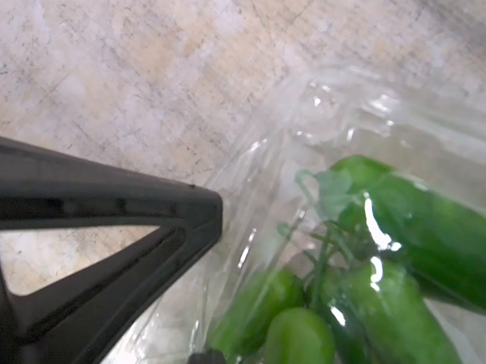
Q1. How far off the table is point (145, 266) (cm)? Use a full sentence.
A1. Point (145, 266) is 5.1 cm above the table.

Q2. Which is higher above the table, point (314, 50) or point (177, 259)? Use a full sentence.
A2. The one that's higher is point (177, 259).

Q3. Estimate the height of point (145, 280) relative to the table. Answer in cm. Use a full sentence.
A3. Measured up from the table, point (145, 280) is at 5.1 cm.

